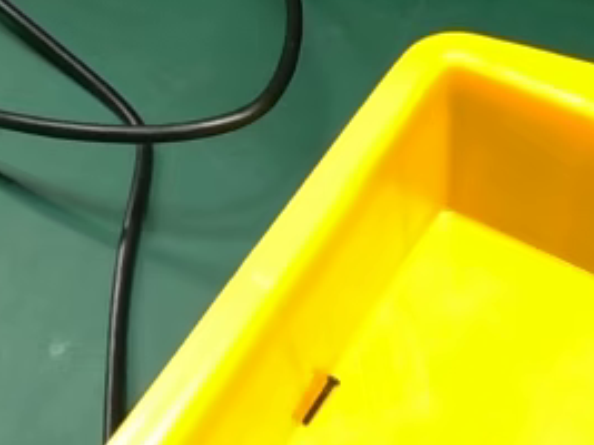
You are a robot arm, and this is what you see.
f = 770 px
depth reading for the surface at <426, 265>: 19.1 centimetres.
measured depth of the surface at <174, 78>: 23.8 centimetres.
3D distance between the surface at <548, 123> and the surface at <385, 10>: 9.9 centimetres.
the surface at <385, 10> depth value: 24.5 centimetres.
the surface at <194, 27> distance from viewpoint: 24.8 centimetres.
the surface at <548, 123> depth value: 15.9 centimetres.
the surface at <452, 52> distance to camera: 16.3 centimetres.
